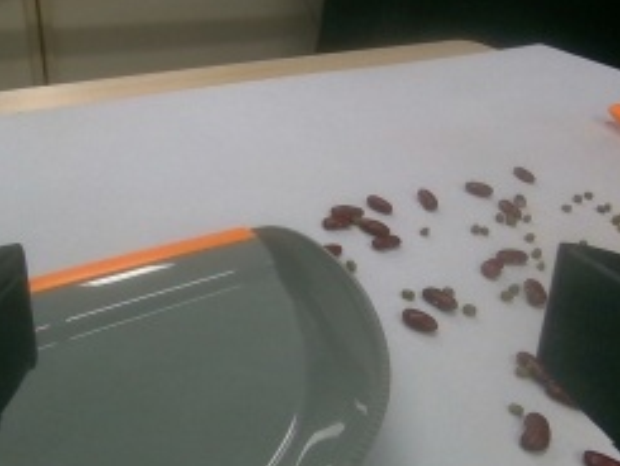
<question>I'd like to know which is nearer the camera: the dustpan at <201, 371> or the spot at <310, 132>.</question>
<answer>the dustpan at <201, 371></answer>
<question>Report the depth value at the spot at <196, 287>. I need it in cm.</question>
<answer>approx. 23.3 centimetres</answer>
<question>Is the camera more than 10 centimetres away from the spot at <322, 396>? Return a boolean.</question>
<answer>true</answer>
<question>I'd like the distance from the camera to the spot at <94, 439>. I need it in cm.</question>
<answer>approx. 16.8 centimetres</answer>
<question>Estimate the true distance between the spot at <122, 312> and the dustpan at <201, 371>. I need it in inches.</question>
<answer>approx. 1.6 inches</answer>
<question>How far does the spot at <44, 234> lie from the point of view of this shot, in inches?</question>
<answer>approx. 9.9 inches</answer>
